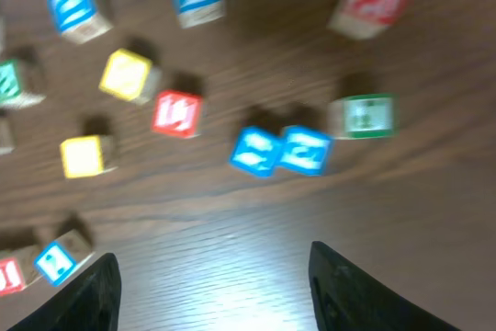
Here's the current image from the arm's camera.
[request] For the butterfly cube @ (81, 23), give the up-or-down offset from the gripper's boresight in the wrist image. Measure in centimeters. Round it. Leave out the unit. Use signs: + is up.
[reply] 7
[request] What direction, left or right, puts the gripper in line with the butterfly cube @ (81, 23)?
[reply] left
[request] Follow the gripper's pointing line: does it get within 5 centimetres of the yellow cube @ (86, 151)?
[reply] no
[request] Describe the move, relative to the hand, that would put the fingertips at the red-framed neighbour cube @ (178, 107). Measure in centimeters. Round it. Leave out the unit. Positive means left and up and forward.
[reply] (2, 2, 15)
